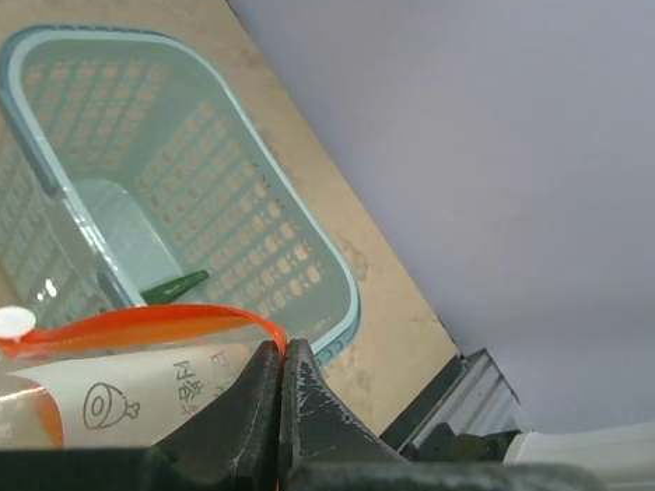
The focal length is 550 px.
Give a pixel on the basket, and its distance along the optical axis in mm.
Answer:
[329, 304], 443 mm

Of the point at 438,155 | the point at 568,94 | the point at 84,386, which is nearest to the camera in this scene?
the point at 84,386

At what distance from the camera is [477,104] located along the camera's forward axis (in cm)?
76.2

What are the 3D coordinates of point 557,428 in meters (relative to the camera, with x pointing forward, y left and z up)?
(0.811, -0.344, -0.275)

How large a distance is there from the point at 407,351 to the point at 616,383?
294 millimetres

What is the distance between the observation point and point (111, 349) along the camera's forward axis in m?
0.15

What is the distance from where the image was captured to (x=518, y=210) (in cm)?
76.6

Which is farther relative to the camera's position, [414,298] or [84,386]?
[414,298]

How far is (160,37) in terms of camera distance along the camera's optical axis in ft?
1.43

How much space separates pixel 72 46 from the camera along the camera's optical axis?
0.38 meters

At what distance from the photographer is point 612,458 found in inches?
16.75

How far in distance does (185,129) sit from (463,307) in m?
0.53

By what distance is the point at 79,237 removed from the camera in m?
0.31

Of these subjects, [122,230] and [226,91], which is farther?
[122,230]

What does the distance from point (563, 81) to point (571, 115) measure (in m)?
0.04

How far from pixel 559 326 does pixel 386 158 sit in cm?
35.4

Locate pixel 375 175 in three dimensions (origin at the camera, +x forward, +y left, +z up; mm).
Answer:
(876, -76, 111)

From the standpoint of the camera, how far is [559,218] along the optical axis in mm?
738
